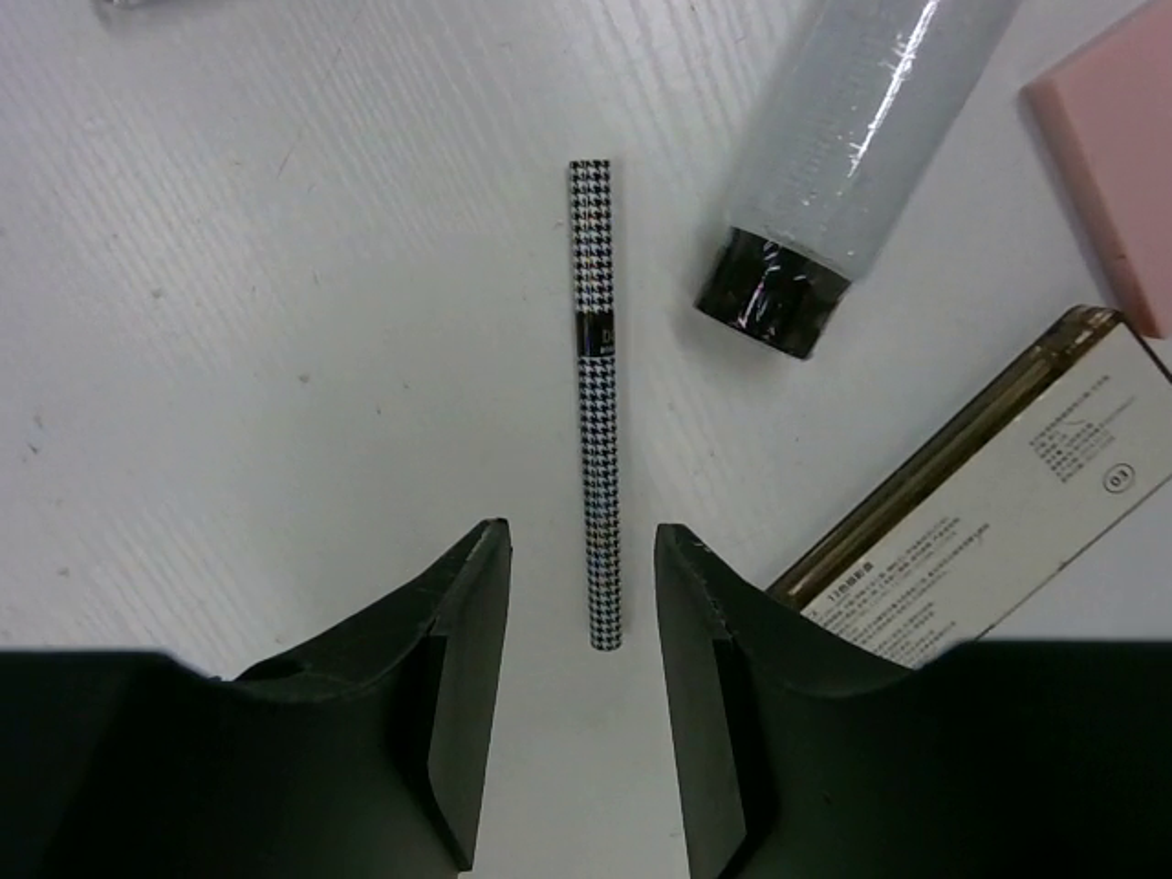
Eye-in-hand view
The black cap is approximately 3 centimetres in width.
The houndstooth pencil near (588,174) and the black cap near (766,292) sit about 5 centimetres from each other.
